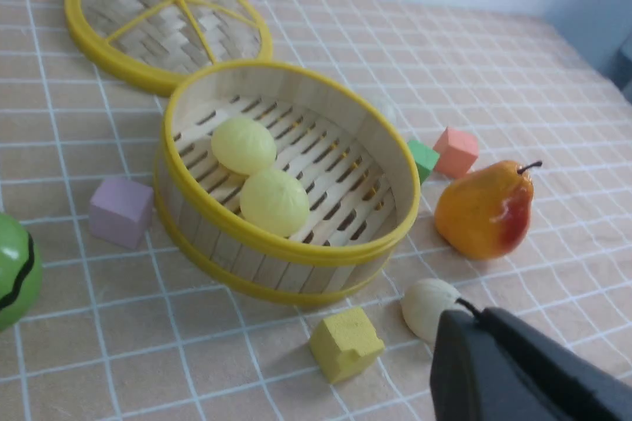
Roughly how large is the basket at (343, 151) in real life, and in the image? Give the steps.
True span ≈ 19.9 cm
Edges: (164, 115), (393, 249)
Span in pixels = √((393 - 164)² + (249 - 115)²) = 265 px
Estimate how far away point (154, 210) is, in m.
0.424
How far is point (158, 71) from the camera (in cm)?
51.0
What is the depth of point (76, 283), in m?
0.364
